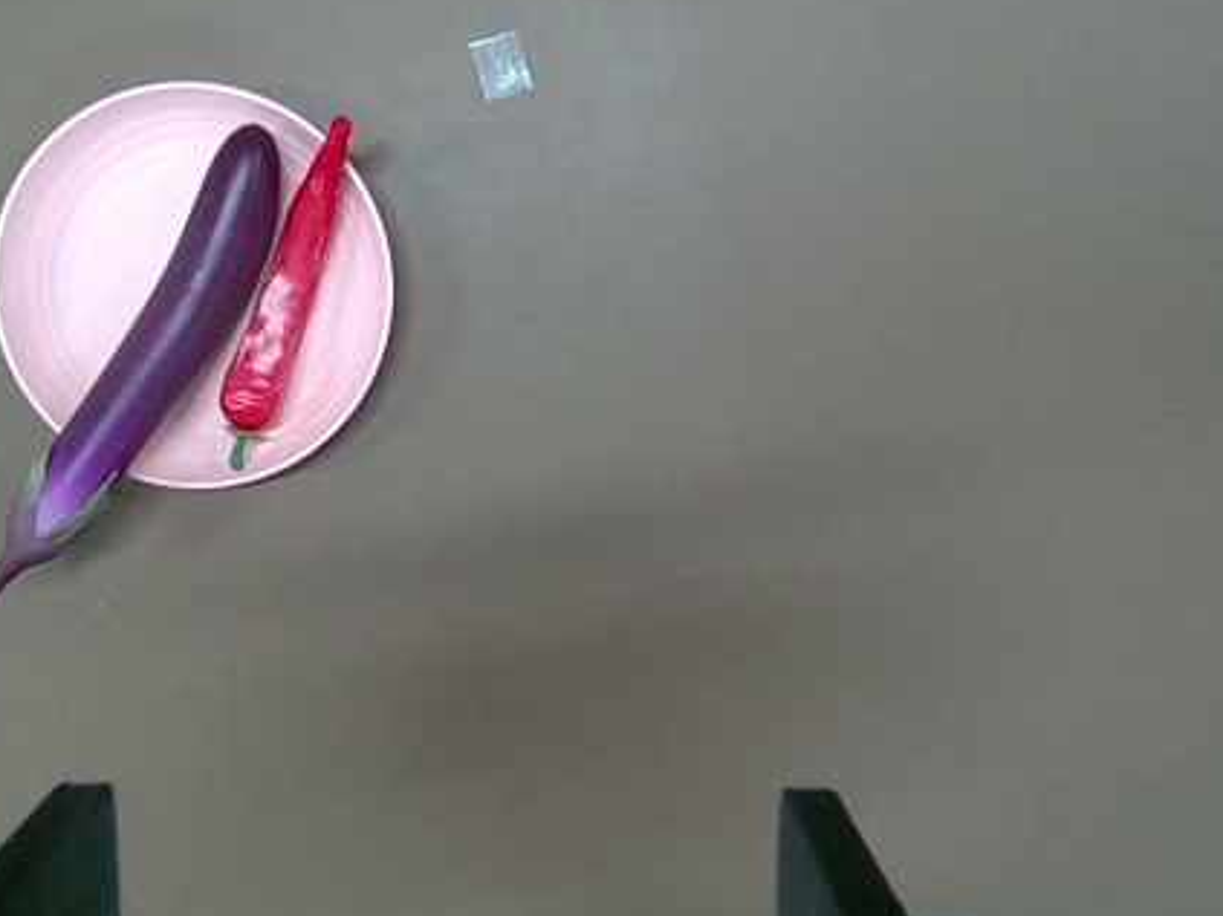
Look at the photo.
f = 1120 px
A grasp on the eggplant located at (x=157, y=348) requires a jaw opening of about 3.7 cm.
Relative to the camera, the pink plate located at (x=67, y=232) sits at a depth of 55.9 cm.
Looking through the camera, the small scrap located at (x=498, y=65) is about 55.6 cm away.
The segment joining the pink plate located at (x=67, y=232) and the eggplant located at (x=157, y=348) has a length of 8.8 cm.
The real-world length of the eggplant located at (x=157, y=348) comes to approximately 22.4 cm.
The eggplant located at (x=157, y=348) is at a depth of 52.6 cm.
